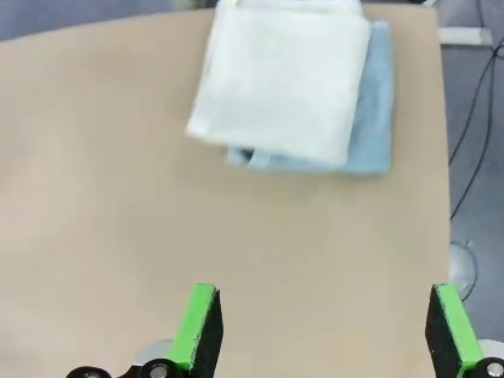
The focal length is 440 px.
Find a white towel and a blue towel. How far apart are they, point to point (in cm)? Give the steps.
White towel: at (283, 60), depth ≈ 46.2 cm
Blue towel: at (367, 152), depth ≈ 47.8 cm
Difference across the image ≈ 13.5 cm
Depth difference = 47.8 − 46.2 = 1.6 cm
Distance = √(difference across the image² + depth difference²) = √(13.5² + 1.6²) = 13.6 cm
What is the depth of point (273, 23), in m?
0.47
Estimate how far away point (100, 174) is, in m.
0.49
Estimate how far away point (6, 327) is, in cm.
49.7
